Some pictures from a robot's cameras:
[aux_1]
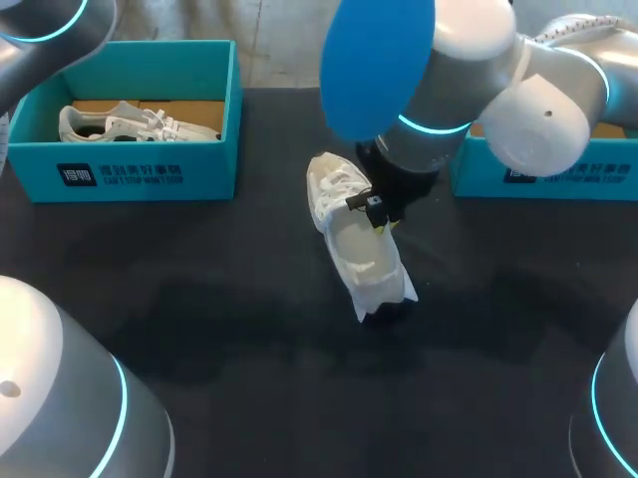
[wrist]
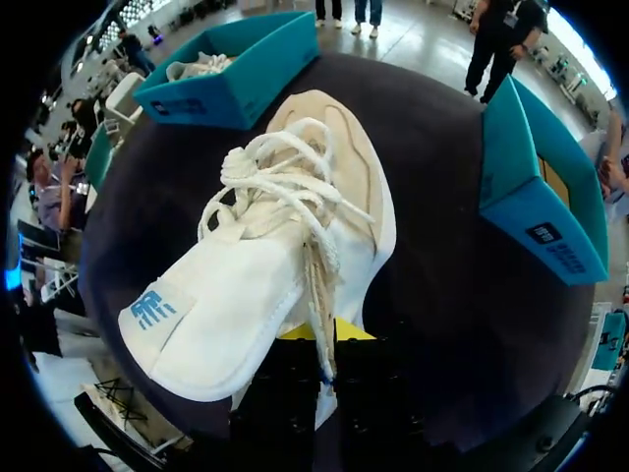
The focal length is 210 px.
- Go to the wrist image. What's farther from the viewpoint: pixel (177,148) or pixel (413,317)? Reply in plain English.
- Pixel (177,148) sits farther back.
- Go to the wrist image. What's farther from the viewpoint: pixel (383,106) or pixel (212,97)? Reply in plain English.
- Pixel (383,106) is the more distant one.
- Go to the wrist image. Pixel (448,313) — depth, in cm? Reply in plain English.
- Approximately 24.0 cm.
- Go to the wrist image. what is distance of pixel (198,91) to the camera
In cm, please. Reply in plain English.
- 22.0 cm, roughly.
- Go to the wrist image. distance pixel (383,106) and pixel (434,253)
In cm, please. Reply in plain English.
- Just about 27.3 cm.
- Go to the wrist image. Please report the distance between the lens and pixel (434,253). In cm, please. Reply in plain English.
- 25.8 cm from the camera.
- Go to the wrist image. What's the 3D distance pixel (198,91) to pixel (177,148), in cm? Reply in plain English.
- Approximately 16.2 cm.
